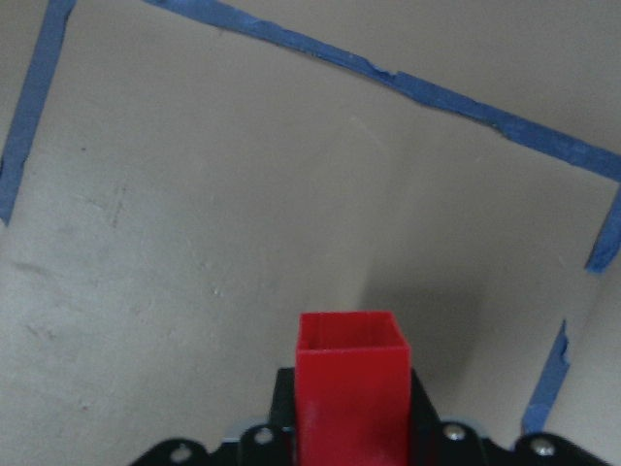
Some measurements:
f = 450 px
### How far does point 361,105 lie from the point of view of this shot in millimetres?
about 178 mm

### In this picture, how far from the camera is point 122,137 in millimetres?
about 178 mm

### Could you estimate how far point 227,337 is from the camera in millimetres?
about 186 mm

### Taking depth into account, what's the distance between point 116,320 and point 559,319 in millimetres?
about 184 mm

